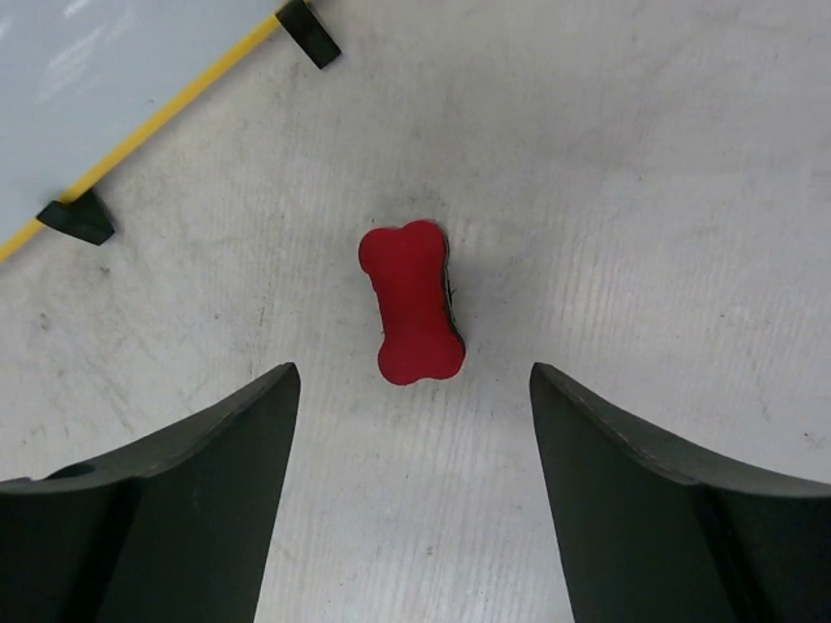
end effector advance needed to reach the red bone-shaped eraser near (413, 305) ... 6.3 cm
